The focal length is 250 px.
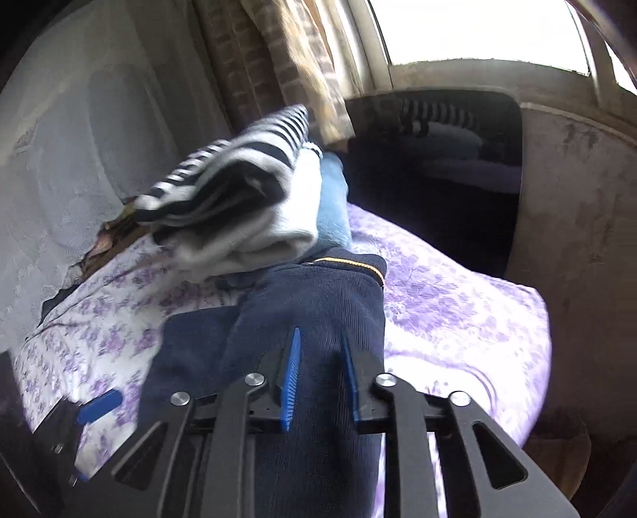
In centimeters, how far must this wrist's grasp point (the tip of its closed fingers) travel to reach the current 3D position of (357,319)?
2.3

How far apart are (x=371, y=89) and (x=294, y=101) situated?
26.1 centimetres

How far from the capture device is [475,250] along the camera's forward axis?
407 mm

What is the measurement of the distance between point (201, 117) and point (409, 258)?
0.822m

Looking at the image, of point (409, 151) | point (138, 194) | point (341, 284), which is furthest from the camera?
point (138, 194)

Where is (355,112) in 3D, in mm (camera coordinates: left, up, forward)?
(-78, 343, 445)

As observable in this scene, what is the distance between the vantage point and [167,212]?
0.199 meters

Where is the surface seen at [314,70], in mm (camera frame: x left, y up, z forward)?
(8, 336, 307)

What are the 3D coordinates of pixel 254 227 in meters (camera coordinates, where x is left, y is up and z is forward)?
(0.058, 0.039, 0.210)

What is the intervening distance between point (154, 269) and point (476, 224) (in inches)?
24.01

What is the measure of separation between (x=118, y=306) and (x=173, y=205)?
30.4 centimetres

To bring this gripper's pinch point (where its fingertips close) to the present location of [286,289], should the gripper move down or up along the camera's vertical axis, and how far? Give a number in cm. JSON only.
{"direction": "up", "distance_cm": 2.4}

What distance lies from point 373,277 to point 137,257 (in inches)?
19.01

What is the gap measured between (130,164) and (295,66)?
59.4 centimetres

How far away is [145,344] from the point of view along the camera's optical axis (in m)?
0.241

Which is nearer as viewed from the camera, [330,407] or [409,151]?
[330,407]

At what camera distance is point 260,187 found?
0.599 ft

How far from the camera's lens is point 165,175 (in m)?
0.628

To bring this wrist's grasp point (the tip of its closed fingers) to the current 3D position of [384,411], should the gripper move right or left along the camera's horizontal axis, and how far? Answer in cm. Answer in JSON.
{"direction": "right", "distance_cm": 1.9}

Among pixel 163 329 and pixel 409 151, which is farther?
pixel 409 151

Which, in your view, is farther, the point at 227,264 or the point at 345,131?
the point at 345,131

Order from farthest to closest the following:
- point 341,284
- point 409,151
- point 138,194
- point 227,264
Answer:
point 138,194 → point 409,151 → point 227,264 → point 341,284

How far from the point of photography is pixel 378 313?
0.490 ft

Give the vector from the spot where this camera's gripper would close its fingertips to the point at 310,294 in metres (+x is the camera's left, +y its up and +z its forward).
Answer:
(0.007, 0.022, 0.023)

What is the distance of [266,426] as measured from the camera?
6.3 centimetres

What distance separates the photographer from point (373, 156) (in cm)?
48.6

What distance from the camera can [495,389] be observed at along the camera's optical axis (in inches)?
4.61
